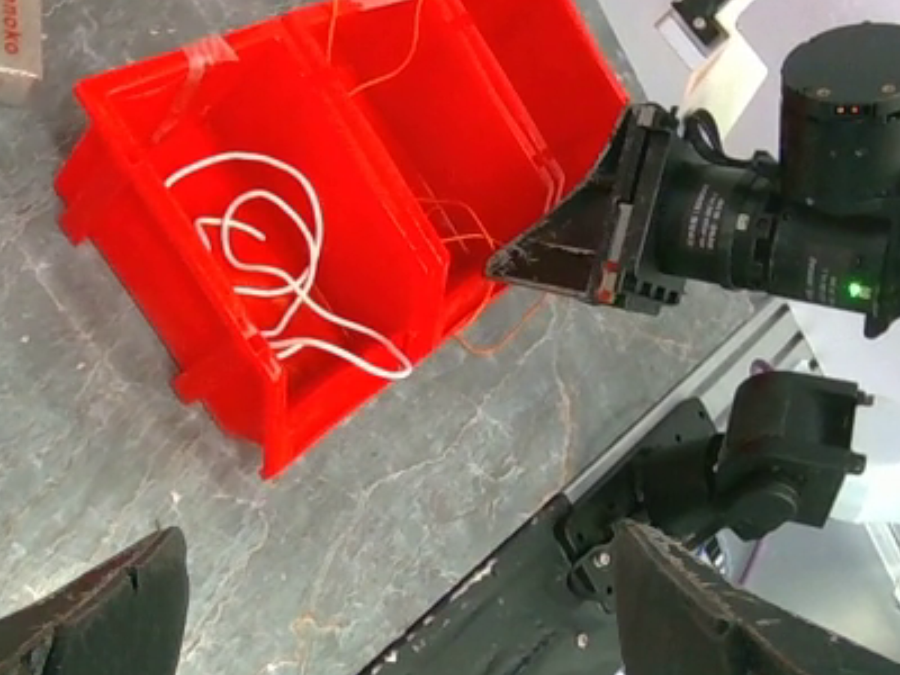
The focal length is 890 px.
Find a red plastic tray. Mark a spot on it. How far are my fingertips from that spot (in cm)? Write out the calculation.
Where the fingertips would meet: at (395, 547), depth ≈ 14.9 cm
Red plastic tray: at (444, 154), depth ≈ 53.4 cm
Ahead = object depth - fingertip depth = 53.4 - 14.9 = 38.5 cm
Right of the fingertips ≈ 2.3 cm
Down from the fingertips ≈ -18.8 cm
Straight-line distance = √(ahead² + right² + down²) = √(38.5² + 2.3² + (-18.8)²) = 42.9 cm
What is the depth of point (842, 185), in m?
0.358
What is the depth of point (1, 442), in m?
0.368
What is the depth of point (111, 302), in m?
0.412
